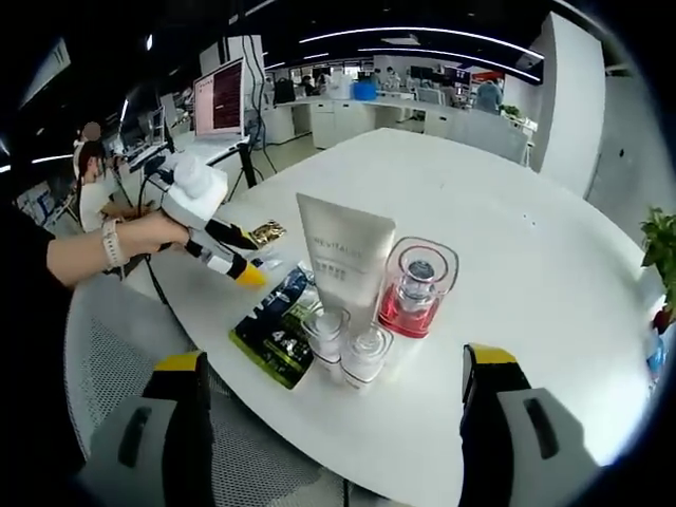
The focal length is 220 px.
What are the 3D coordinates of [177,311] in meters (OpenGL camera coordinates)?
(-0.253, -0.094, -0.282)

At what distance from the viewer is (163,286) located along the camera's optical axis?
0.321 m

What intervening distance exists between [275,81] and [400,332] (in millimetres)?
3739

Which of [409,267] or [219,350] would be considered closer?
[409,267]

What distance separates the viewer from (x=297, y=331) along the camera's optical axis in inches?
10.09

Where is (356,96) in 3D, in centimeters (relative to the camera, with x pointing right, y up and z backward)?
(25.0, 191.5, -223.5)

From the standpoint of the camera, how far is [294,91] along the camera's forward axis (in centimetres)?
269.2

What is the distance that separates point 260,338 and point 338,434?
148 mm

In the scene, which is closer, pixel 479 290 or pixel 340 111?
pixel 479 290

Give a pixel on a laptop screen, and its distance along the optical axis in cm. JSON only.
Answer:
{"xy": [220, 98], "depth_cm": 45.7}

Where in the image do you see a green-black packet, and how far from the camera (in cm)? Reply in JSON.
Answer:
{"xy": [277, 333], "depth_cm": 25.6}

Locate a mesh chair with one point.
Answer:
(116,371)

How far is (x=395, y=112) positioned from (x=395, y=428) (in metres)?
3.655

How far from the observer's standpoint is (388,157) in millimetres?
666

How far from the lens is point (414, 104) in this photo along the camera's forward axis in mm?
2127

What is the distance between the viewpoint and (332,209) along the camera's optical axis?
11.7cm

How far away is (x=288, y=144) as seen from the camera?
323.3 centimetres

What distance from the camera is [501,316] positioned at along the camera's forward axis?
9.48 inches

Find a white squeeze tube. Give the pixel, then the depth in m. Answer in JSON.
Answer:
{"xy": [343, 259], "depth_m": 0.131}

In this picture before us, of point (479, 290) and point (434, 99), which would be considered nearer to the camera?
point (479, 290)

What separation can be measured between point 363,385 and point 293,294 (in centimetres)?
17.7

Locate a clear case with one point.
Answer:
(418, 285)
